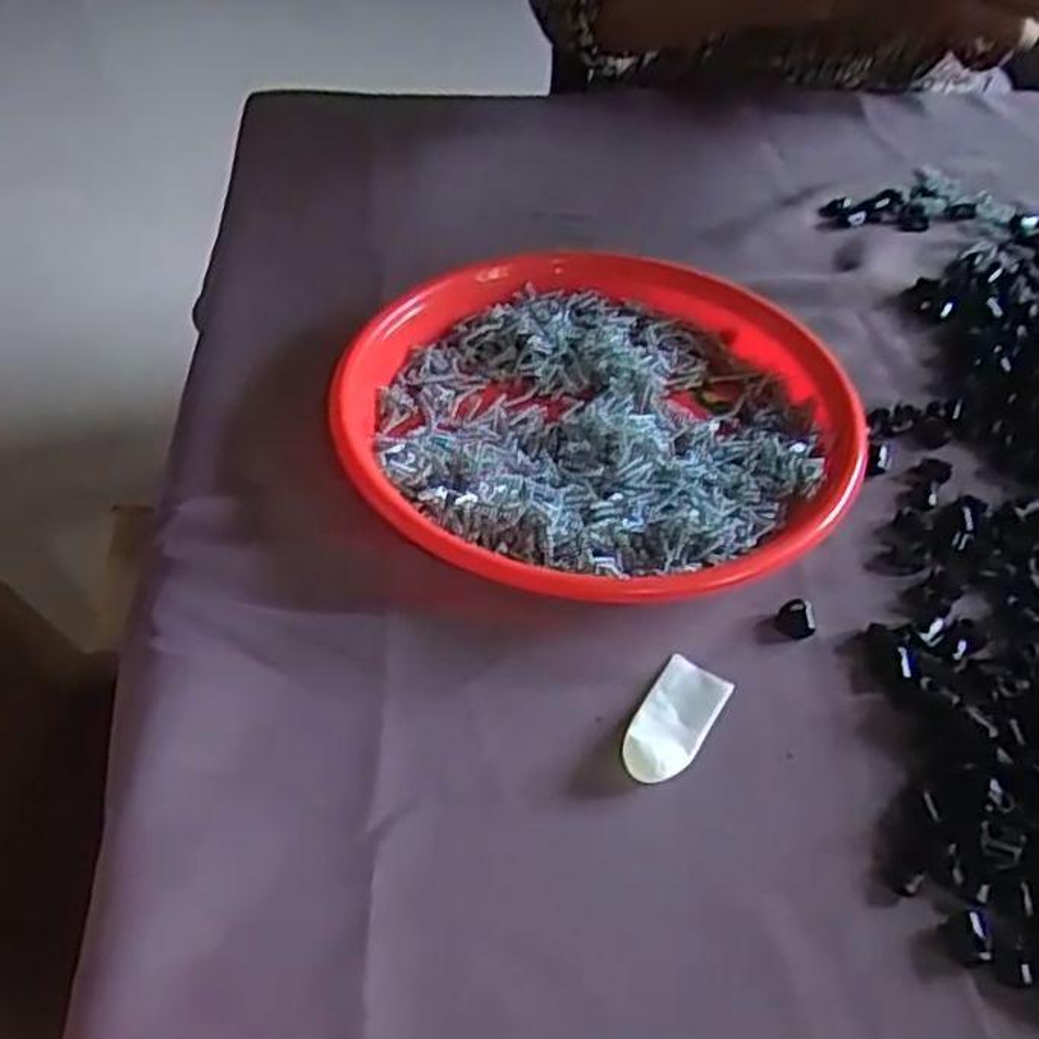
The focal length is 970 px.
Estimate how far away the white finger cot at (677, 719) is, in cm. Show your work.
Opposite edges: (704, 669), (638, 783)
Real span ≈ 4.8 cm
Span in the image = √((704 - 638)² + (783 - 669)²) = 132 px
Depth = focal length · real span / span in the image = 970 · 4.8 / 132 = 35.3 cm
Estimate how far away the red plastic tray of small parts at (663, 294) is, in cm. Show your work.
Opposite edges: (327, 423), (866, 423)
Real span ≈ 25.5 cm
Span in the image = 866 - 327 = 539 px
Depth = focal length · real span / span in the image = 970 · 25.5 / 539 = 45.9 cm
